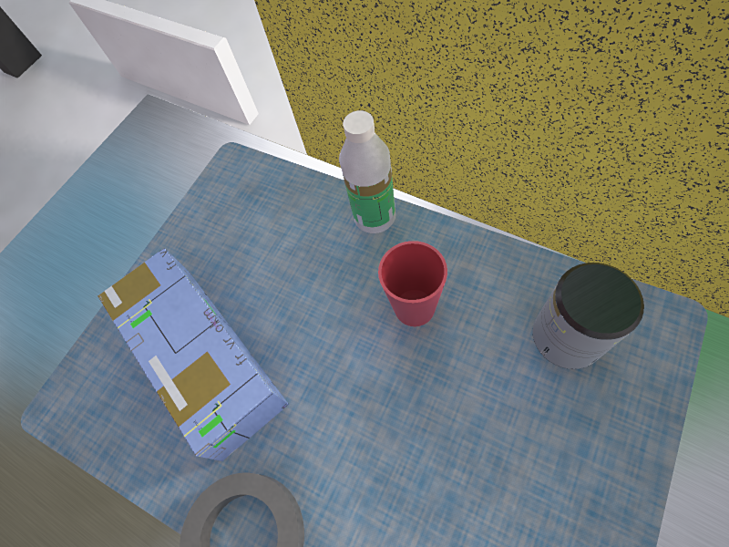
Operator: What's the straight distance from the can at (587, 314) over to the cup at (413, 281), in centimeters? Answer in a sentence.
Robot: It comes to 19.0 cm.
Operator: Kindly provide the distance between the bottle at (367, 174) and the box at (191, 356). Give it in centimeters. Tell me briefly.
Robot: Estimated: 26.2 cm.
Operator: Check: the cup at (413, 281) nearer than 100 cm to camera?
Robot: yes
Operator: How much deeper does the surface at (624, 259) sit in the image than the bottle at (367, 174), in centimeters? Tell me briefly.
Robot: About 50.0 cm.
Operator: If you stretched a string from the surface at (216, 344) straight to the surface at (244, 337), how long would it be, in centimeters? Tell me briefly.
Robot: Approximately 7.2 cm.
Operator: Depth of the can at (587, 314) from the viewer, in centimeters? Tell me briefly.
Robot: About 41.1 cm from the camera.
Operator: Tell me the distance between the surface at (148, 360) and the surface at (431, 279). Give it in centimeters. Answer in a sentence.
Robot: That's roughly 31.0 cm.
